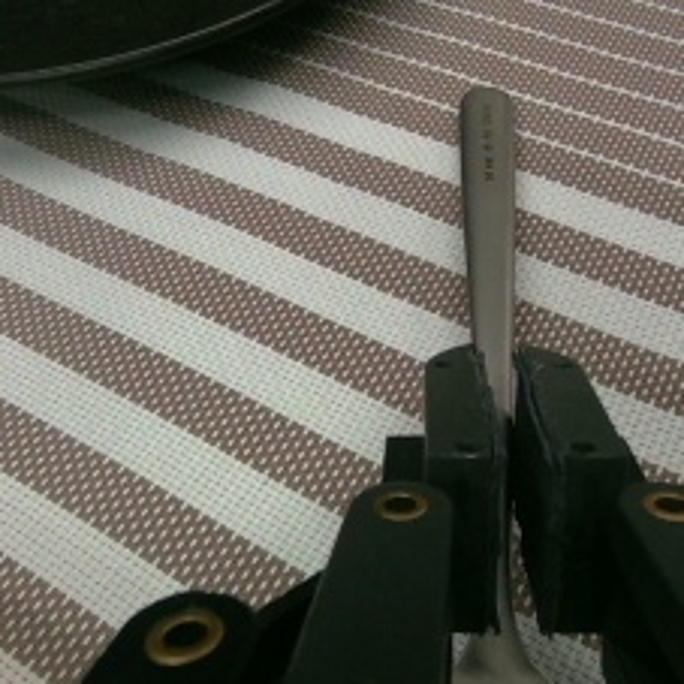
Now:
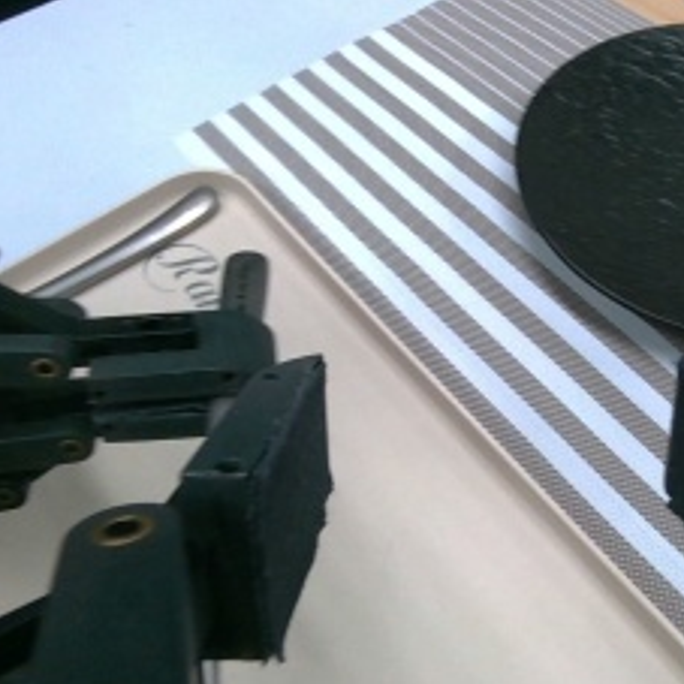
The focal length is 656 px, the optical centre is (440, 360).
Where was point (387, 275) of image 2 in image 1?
out of view
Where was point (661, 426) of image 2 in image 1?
out of view
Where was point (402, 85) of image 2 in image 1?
out of view
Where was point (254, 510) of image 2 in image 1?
on the gripper
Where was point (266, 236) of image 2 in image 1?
out of view
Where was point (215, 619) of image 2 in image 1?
on the gripper
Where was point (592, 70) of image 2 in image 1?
out of view
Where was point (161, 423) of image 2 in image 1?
moved
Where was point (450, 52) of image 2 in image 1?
out of view
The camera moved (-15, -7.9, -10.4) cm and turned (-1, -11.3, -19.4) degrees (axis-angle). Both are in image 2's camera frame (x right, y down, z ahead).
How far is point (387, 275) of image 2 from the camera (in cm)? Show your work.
Match in image 1: out of view, so can't triangulate
Depth by eye: about 30.9 cm
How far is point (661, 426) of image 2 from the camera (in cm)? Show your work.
Match in image 1: out of view, so can't triangulate
Depth by eye: about 26.6 cm
